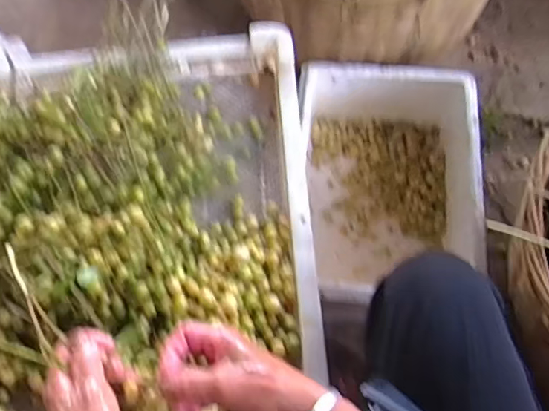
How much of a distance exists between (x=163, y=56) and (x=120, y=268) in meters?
0.343

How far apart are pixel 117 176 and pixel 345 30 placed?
1.556 ft

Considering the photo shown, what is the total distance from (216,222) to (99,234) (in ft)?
0.516

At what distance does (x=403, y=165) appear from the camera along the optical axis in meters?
0.971

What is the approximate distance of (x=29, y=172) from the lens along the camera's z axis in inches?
24.20

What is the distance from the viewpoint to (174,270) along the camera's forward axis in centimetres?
59.4

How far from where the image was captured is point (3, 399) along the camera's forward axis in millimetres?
558

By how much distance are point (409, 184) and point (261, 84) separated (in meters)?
0.371

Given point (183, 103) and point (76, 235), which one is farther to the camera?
point (183, 103)

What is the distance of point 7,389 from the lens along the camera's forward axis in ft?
1.834

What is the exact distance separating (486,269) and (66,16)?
3.626 feet

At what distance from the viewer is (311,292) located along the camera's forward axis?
57.2 centimetres

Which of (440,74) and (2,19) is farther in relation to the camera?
(2,19)

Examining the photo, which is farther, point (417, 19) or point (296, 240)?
point (417, 19)

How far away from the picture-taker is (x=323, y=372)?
0.536 meters

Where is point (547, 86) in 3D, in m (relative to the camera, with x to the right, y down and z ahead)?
(0.569, -0.249, 1.027)

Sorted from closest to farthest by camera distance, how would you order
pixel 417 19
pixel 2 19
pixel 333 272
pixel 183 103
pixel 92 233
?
pixel 92 233 < pixel 183 103 < pixel 417 19 < pixel 333 272 < pixel 2 19

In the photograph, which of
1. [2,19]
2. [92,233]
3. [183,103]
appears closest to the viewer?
[92,233]

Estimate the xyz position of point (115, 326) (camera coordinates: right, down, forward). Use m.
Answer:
(-0.182, 0.139, 0.555)

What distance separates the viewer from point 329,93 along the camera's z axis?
93.8 cm

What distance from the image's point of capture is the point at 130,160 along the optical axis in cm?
60.9

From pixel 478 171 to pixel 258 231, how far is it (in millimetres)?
400

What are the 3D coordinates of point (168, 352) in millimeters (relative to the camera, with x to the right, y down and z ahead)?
(-94, 131, 429)
